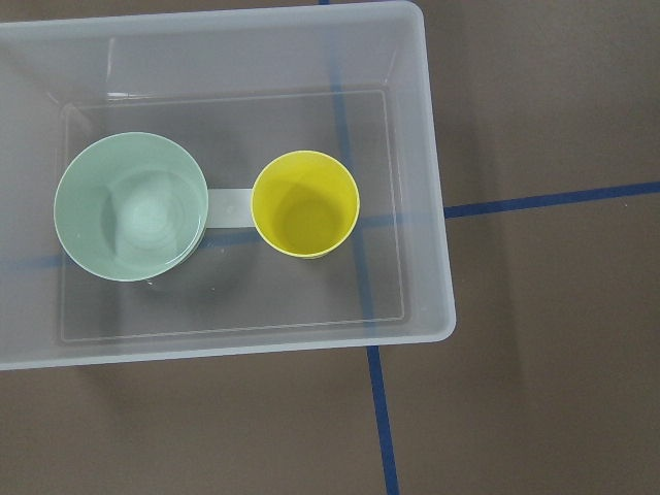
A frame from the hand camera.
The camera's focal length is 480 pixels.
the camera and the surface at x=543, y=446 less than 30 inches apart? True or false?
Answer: true
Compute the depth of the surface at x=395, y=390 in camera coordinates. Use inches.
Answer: 16 inches
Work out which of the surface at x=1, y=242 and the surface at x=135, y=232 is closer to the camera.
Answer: the surface at x=1, y=242
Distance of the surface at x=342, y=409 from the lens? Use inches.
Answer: 16 inches
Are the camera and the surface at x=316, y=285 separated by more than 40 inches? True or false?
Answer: false
